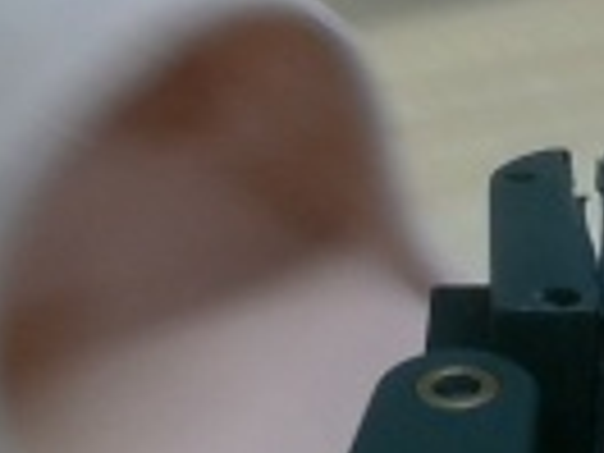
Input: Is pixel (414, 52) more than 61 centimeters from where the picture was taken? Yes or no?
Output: no
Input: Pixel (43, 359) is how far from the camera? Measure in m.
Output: approx. 0.211 meters
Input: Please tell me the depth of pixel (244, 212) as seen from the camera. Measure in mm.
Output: approx. 226 millimeters
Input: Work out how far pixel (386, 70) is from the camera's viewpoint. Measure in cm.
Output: approx. 24.7 centimeters
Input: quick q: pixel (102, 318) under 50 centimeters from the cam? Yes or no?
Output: yes
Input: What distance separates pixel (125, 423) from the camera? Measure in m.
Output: approx. 0.203 meters
